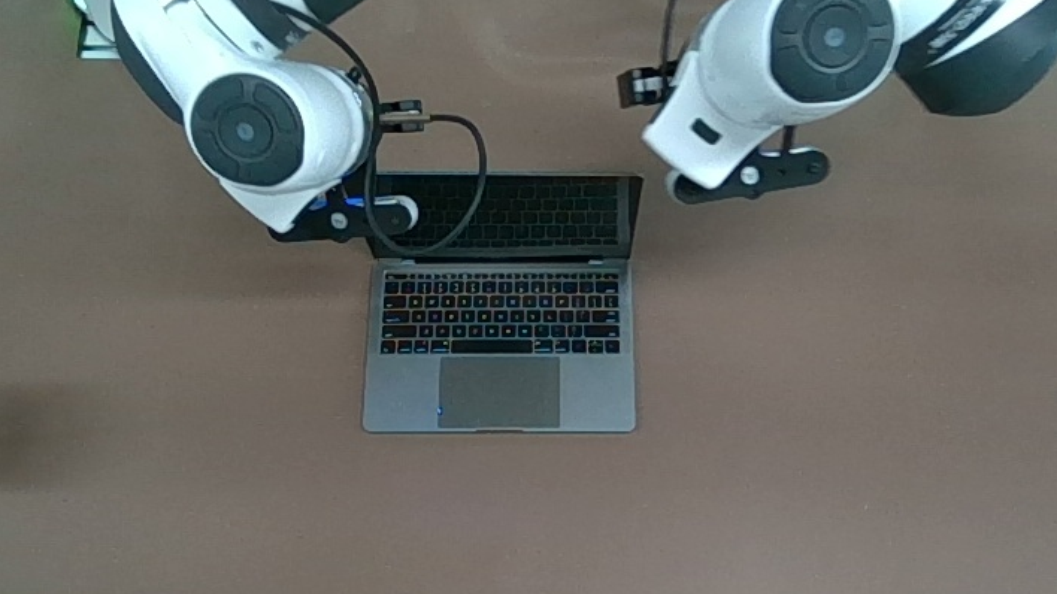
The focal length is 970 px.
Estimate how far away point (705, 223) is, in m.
1.18
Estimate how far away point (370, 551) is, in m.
1.05
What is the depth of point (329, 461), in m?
1.08
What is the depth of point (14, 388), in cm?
111.0
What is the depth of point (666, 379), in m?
1.11
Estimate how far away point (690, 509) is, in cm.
106.4
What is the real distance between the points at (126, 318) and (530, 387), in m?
0.48
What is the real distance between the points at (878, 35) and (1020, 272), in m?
0.75
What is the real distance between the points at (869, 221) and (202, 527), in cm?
85.3
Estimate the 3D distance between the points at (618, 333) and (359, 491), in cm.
34.3
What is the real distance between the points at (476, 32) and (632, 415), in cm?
54.5
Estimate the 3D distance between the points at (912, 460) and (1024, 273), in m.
0.28
